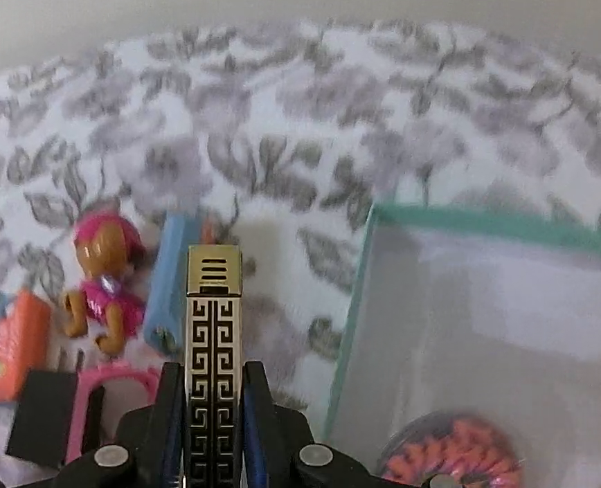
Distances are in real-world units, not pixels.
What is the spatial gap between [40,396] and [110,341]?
47 millimetres

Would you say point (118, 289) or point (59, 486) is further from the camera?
point (118, 289)

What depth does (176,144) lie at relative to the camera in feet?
0.86

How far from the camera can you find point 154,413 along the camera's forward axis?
0.09 m

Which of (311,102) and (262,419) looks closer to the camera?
(262,419)

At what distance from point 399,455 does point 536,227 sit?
12.3cm

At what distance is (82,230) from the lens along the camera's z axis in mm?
214

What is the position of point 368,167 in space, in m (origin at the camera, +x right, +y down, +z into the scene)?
(0.040, -0.043, 0.240)

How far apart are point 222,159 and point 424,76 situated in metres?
0.16

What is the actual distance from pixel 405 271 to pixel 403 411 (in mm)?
68

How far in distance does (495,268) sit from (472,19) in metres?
0.26

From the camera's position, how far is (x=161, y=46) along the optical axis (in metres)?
0.36

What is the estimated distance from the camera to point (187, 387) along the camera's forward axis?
103 mm

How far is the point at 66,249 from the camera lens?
249mm

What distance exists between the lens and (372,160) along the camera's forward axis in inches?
9.46

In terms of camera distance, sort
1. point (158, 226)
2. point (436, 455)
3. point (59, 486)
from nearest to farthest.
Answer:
point (59, 486) < point (436, 455) < point (158, 226)

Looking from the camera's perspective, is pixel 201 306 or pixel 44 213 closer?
pixel 201 306

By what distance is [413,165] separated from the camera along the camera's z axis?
9.48 inches

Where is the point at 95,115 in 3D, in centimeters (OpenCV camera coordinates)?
(-16.9, -11.2, 32.1)

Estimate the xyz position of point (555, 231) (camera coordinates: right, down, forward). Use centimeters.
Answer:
(12.8, -0.7, 18.4)

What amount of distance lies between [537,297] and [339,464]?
162mm

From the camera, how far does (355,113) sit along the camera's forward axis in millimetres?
274

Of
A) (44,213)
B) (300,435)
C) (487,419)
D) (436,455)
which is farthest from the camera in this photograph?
(44,213)
